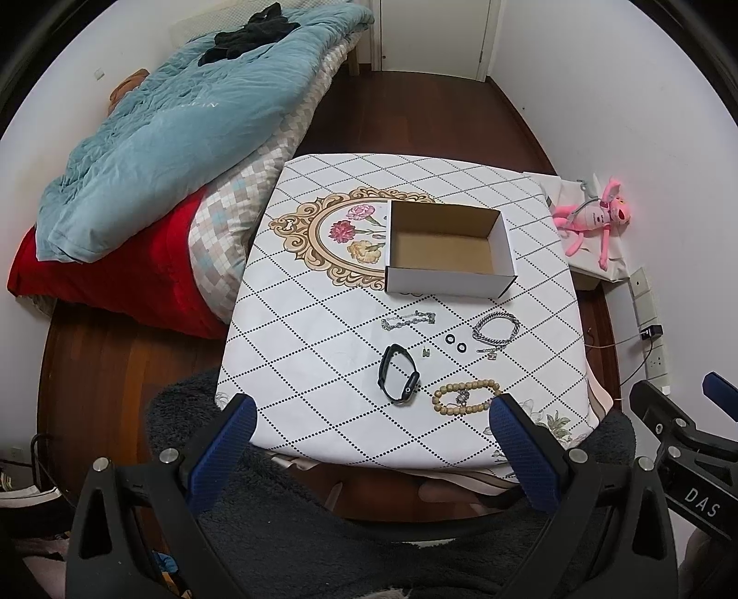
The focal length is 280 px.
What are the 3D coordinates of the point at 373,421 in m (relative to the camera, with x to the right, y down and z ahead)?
(0.003, 0.142, 0.349)

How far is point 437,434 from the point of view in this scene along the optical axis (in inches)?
13.40

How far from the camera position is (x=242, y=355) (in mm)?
384

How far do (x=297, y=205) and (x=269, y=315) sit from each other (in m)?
0.222

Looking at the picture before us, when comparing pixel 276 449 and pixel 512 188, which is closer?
pixel 276 449

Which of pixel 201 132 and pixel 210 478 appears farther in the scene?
pixel 201 132

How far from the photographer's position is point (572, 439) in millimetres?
321

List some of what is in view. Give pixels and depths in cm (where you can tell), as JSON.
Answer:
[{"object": "thin silver chain bracelet", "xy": [408, 320]}, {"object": "tiny charm", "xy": [427, 353], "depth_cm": 38.2}, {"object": "wooden bead bracelet", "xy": [466, 396]}, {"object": "thick silver chain bracelet", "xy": [496, 328]}, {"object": "table", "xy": [300, 346], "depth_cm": 39.0}, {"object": "black wristband", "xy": [398, 380], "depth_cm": 37.0}]

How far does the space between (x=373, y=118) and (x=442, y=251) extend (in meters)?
1.363

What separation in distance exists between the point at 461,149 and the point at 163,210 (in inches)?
53.46

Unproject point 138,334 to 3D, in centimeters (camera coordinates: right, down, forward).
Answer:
(-96.2, 8.9, 87.6)

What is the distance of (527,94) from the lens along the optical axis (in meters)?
1.129

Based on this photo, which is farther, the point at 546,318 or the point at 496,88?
the point at 496,88

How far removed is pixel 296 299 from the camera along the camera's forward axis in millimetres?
418

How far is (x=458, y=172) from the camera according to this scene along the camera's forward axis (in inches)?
20.60

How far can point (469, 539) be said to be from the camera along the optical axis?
0.885 feet

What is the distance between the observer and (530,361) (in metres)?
0.373

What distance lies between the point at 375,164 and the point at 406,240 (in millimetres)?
212
